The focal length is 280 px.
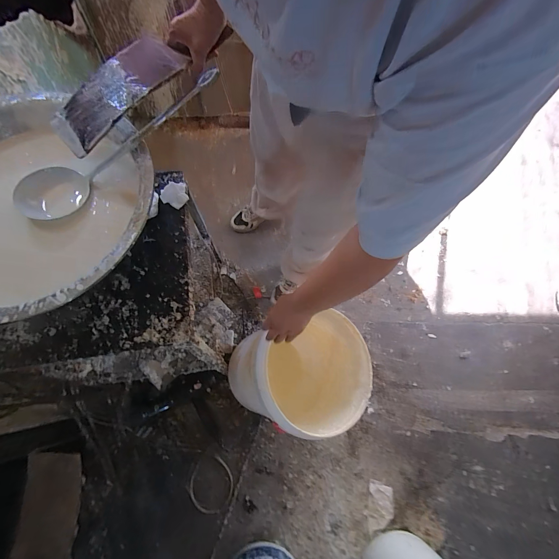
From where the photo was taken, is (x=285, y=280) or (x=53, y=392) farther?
(x=285, y=280)

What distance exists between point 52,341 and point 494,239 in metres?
1.51

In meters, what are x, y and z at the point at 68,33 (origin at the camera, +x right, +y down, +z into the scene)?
(-0.663, -0.773, 0.877)

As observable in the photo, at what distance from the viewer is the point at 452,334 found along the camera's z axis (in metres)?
1.06

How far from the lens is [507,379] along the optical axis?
1015 mm

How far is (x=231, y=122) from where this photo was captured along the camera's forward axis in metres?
1.28

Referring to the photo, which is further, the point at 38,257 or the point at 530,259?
the point at 530,259

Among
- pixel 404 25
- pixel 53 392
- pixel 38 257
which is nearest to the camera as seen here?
pixel 404 25

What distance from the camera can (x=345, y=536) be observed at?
84.9cm

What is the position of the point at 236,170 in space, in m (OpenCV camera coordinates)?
(-0.195, -0.502, 1.280)

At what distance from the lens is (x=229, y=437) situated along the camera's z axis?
92.8 centimetres

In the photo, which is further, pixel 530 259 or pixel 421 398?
pixel 530 259

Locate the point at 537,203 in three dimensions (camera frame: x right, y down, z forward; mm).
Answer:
(1121, -331, 1213)

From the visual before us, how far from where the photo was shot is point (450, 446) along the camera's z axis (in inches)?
36.71

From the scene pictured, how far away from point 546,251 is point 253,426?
1.36 metres

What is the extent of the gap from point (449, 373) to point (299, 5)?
116.2 centimetres

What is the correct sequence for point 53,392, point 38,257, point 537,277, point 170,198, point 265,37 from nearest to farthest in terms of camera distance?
point 265,37
point 38,257
point 170,198
point 53,392
point 537,277

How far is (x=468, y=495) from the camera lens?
891 millimetres

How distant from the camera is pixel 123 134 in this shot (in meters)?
0.51

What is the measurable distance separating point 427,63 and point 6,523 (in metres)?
1.42

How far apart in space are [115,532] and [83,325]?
2.440 ft

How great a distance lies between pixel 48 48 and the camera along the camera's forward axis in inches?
32.35

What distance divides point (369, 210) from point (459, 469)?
1069 mm
